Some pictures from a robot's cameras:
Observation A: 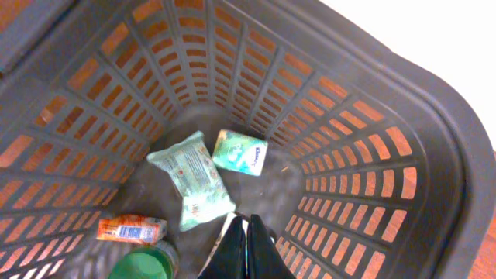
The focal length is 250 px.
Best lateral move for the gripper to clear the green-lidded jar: right.
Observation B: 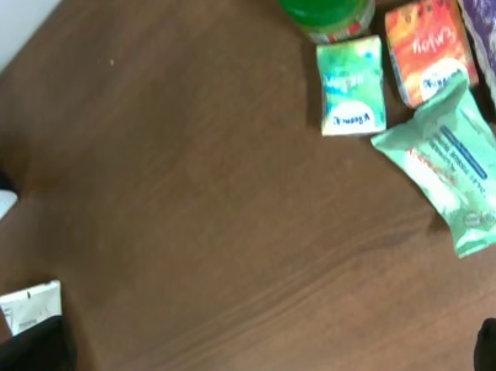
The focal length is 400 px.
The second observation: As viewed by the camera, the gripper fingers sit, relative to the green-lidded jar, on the left.
